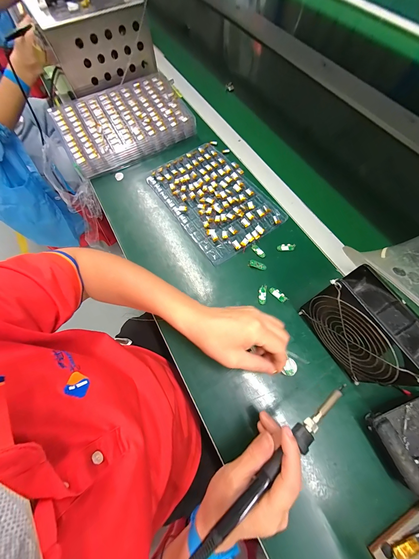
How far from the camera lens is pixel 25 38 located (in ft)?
1.858

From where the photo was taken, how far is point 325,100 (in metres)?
1.185

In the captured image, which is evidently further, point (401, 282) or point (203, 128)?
point (203, 128)

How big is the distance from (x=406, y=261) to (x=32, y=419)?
1.276 feet

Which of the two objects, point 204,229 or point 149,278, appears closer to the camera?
point 149,278

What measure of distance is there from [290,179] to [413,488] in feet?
1.889

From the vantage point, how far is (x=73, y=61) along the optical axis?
45.5 centimetres

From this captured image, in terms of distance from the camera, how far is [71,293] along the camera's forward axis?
28.2cm

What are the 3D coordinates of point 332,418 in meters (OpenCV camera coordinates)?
(0.159, 0.179, 0.286)

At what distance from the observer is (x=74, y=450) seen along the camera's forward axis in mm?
206

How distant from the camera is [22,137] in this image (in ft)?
2.507

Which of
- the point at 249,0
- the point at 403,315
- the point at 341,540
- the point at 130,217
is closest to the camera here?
the point at 403,315

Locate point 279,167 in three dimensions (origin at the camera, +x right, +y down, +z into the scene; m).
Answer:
(0.181, -0.292, 0.576)

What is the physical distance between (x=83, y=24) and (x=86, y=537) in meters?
0.739

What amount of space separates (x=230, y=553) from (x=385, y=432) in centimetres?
20.7

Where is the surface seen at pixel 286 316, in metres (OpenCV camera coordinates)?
(0.120, 0.057, 0.342)

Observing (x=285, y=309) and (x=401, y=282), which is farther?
(x=285, y=309)

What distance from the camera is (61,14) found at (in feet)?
1.387

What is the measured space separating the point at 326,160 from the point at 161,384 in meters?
1.575

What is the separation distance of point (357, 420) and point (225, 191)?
41.4 cm

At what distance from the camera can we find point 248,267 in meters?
0.376

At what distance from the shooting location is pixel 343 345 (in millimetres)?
283

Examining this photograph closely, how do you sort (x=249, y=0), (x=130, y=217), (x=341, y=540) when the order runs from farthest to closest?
(x=249, y=0) → (x=130, y=217) → (x=341, y=540)
